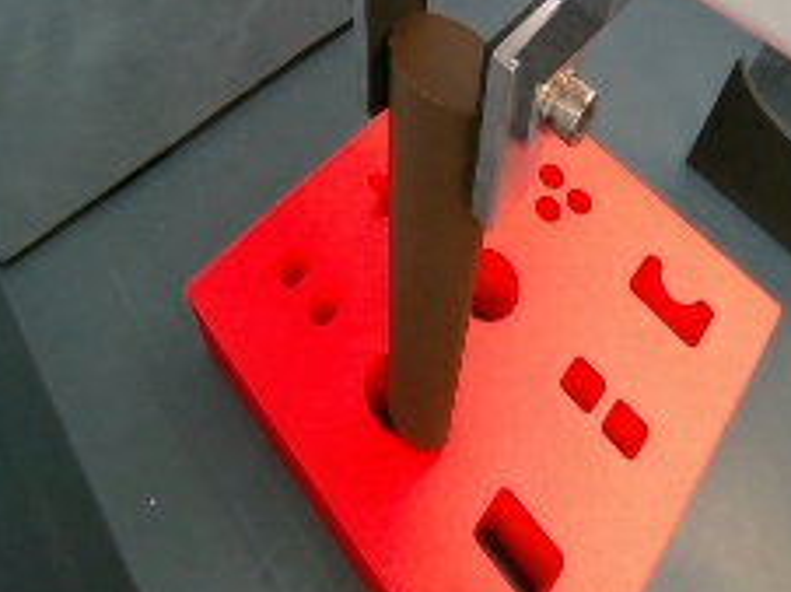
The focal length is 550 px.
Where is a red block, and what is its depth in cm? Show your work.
Location: (610, 348)
Opposite edges: (336, 534), (683, 223)
Apparent size = √((683 - 336)² + (534 - 223)²) = 466 px
True size ≈ 23.2 cm
Distance from the camera = focal length × true size / apparent size = 550 × 23.2 / 466 = 27.4 cm
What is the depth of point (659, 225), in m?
0.318
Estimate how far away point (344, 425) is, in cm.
25.7
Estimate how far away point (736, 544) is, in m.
0.289
